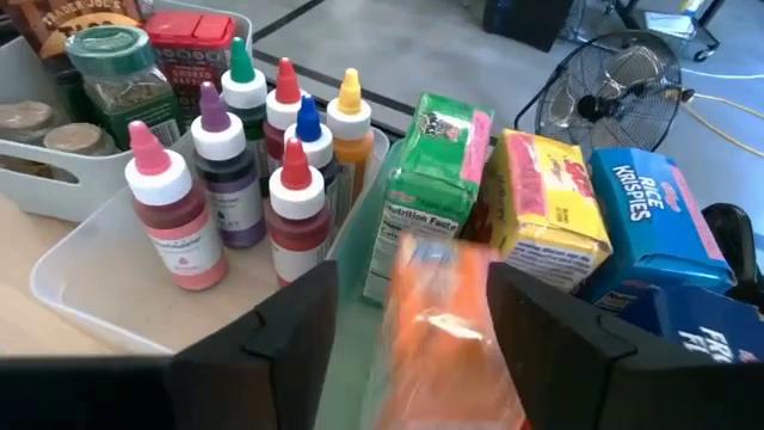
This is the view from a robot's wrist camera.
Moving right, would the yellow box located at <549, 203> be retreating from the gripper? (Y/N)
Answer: Y
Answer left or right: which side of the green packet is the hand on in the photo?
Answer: left
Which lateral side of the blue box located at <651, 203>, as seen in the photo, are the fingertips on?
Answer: left
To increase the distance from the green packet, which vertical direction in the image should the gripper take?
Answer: down
